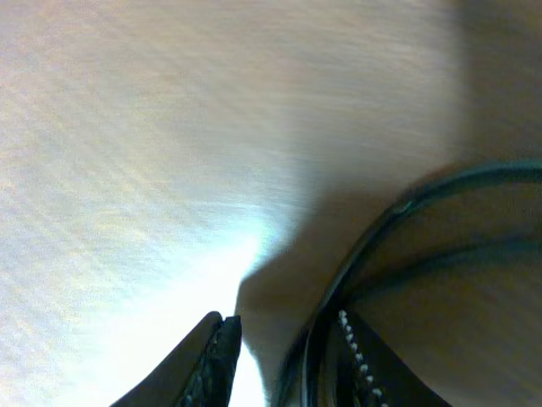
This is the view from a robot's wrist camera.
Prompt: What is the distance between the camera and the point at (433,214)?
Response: 0.089 meters.

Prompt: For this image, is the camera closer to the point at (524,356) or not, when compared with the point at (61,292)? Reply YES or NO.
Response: YES.

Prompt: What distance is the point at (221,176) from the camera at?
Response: 0.103 meters.

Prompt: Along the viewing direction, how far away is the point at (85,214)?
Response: 0.116 meters.

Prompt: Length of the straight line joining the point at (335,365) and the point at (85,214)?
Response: 0.088 meters.

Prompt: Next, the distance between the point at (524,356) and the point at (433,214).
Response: 0.040 meters.

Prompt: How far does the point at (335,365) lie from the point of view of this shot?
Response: 0.098 meters.

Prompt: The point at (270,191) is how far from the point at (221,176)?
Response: 0.015 meters.

